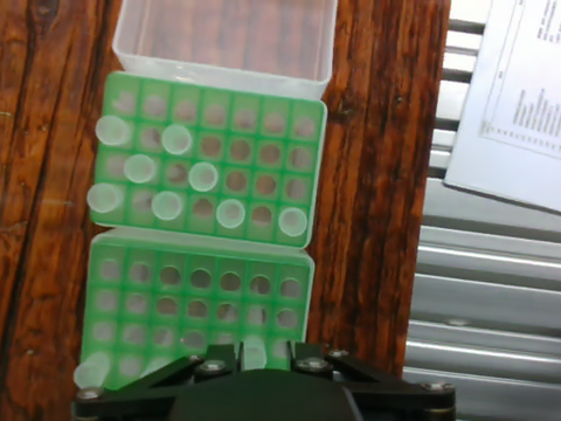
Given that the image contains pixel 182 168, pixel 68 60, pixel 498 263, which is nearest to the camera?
pixel 182 168

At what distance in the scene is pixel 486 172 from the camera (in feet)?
1.41

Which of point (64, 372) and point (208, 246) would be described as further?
point (64, 372)

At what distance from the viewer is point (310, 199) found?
289 millimetres

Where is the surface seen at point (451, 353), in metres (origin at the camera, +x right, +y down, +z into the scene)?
(0.141, 0.118, 0.439)

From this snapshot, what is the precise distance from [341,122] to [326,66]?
116 mm

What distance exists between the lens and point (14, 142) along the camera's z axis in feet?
1.35

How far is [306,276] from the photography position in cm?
28.9

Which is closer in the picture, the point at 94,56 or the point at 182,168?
the point at 182,168

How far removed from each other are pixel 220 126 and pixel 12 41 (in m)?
0.23

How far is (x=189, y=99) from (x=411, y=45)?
0.22 meters

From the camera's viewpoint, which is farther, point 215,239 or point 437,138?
point 437,138

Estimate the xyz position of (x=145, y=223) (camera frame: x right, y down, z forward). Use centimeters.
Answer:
(-7.2, 0.7, 28.2)

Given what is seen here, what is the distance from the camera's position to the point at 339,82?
1.380 feet

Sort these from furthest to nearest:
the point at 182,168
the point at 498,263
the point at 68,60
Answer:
the point at 498,263 → the point at 68,60 → the point at 182,168

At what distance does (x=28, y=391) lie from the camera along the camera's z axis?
0.42 metres

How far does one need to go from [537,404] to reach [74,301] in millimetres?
388

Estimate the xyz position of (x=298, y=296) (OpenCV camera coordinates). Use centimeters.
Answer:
(1.0, 4.7, 28.9)

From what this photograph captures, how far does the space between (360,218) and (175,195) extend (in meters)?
0.19

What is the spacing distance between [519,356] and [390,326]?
111 millimetres

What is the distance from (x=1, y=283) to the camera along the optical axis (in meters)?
0.42

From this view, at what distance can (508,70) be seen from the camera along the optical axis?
0.43m

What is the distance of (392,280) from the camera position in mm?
431
